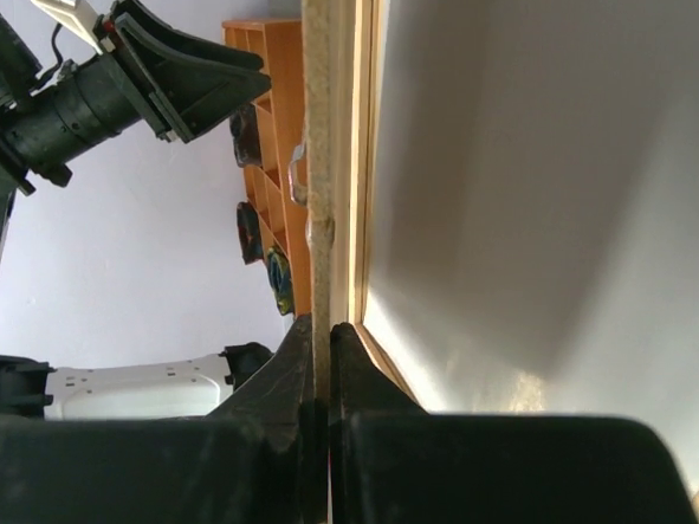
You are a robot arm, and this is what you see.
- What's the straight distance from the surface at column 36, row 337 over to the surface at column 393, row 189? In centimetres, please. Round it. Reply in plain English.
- They're about 70 cm apart.
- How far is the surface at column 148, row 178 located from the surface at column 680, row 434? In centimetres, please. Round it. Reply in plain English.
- Just about 74 cm.
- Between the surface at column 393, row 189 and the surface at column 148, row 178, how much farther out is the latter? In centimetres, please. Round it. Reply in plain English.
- The surface at column 148, row 178 is 36 cm farther back.
